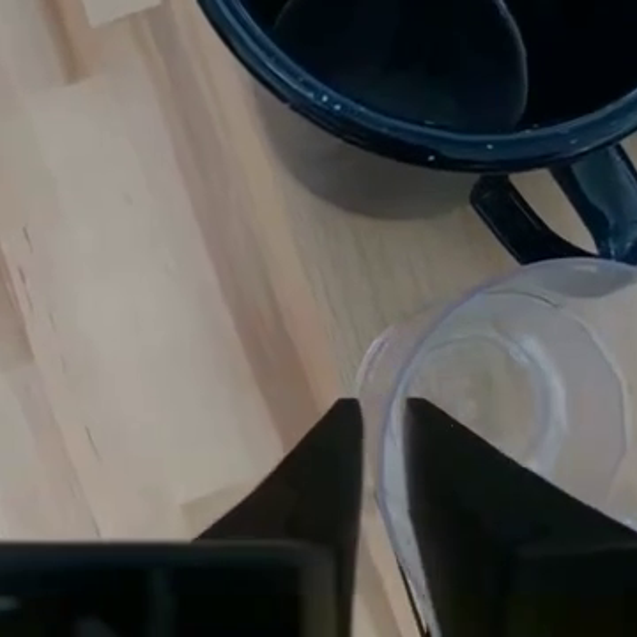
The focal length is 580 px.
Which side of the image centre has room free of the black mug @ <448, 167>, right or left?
Left
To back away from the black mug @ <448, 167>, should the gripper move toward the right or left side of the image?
Left
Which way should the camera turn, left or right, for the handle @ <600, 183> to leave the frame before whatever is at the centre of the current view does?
Left
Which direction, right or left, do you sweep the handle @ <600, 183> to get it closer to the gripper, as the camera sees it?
Left
